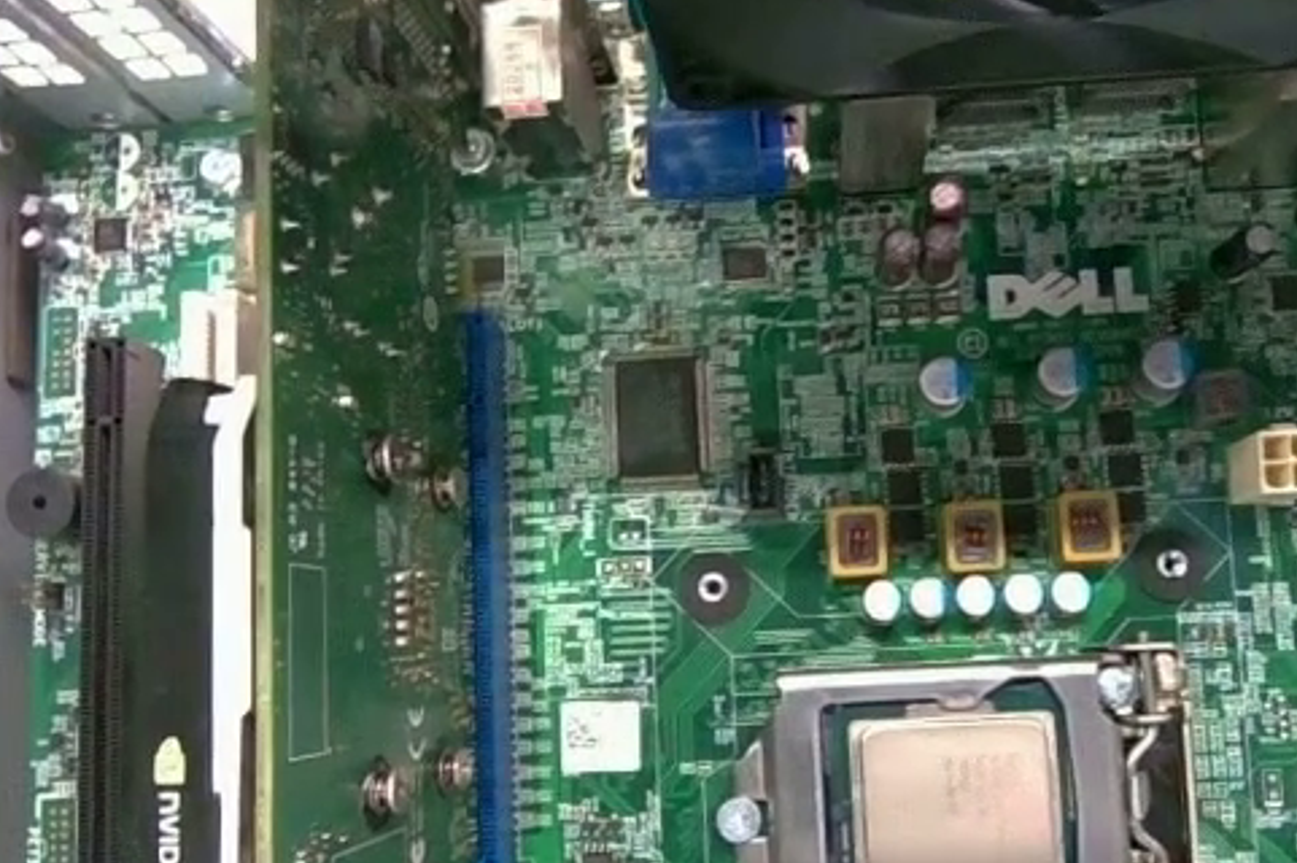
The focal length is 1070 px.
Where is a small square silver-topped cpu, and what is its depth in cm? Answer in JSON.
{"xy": [958, 813], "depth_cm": 16.7}
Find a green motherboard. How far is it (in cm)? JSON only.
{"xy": [794, 300], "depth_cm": 18.2}
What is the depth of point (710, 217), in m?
0.185
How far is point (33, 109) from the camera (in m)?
0.185
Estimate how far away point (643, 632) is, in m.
0.178
